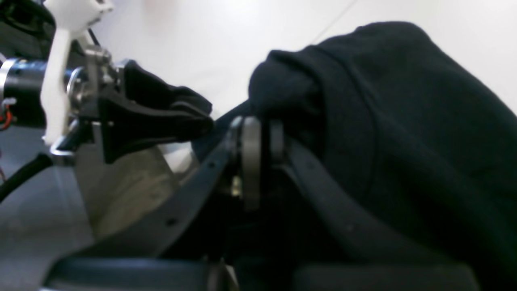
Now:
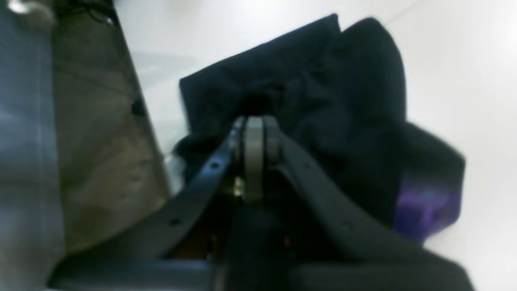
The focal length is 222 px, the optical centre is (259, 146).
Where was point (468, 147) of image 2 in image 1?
[512, 94]
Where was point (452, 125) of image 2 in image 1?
[487, 73]
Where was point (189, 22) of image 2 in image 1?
[172, 32]
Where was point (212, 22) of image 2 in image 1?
[195, 25]
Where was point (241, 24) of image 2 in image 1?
[226, 20]
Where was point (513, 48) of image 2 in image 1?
out of view
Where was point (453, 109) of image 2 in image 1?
[484, 54]
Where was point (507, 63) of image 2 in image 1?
out of view
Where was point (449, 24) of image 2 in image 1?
out of view
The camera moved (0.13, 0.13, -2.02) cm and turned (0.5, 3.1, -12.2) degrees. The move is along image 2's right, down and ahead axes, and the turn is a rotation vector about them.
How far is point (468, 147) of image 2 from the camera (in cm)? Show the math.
In image 1: (512, 94)
Lens distortion: too large to triangulate
Depth by eye ≈ 19.4 cm
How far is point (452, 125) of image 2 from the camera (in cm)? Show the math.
In image 1: (487, 73)
Lens distortion: too large to triangulate
Depth by eye ≈ 20.2 cm
